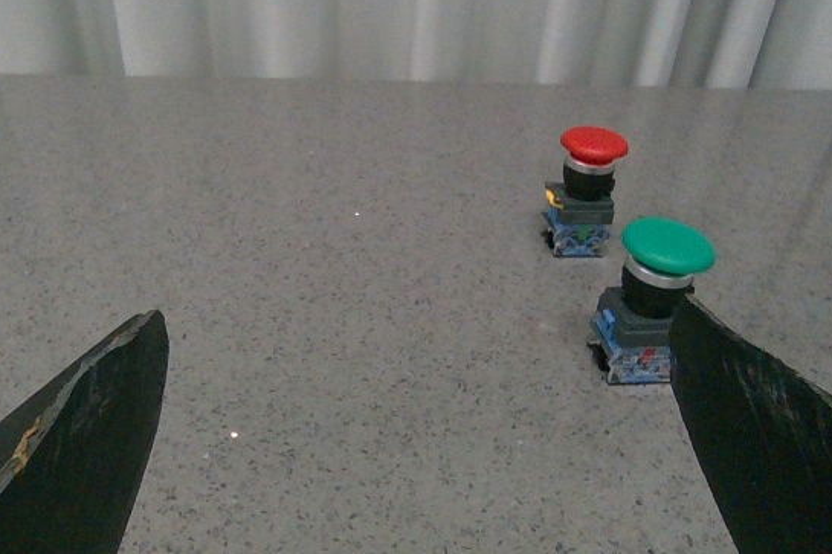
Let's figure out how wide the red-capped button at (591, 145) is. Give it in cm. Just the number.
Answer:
3.7
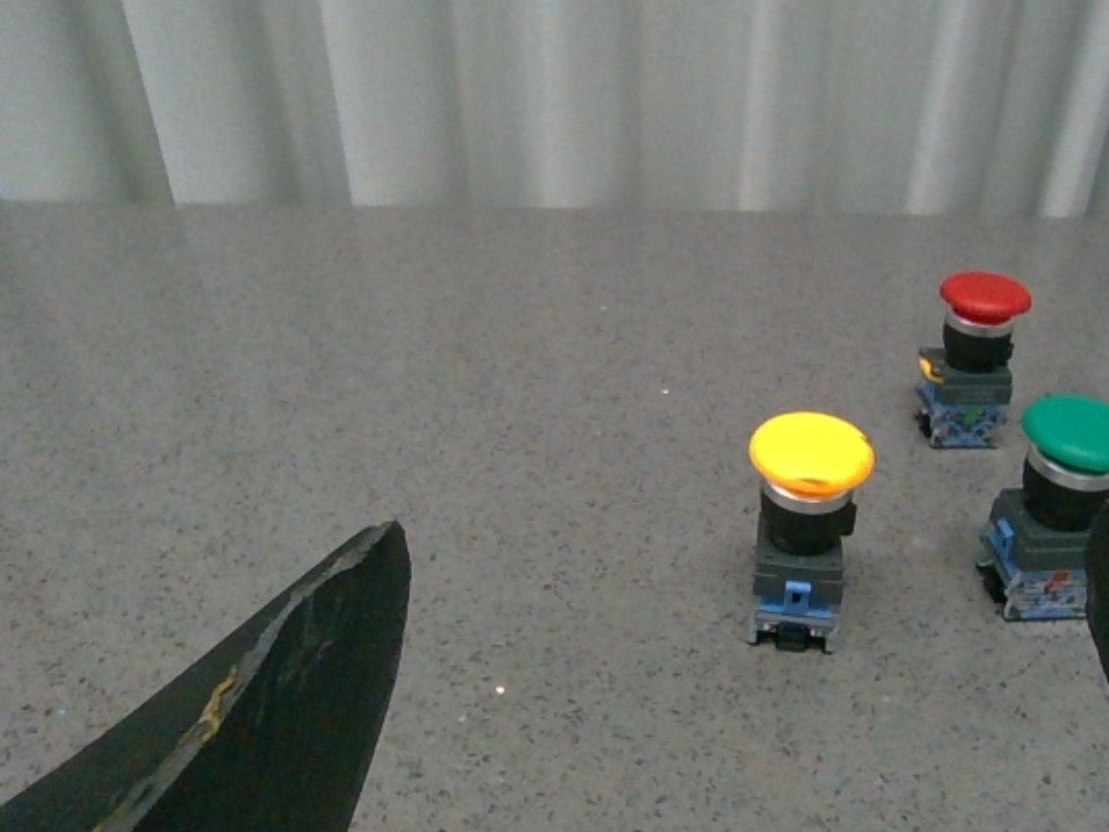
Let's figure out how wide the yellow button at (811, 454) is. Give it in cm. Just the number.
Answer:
4.0
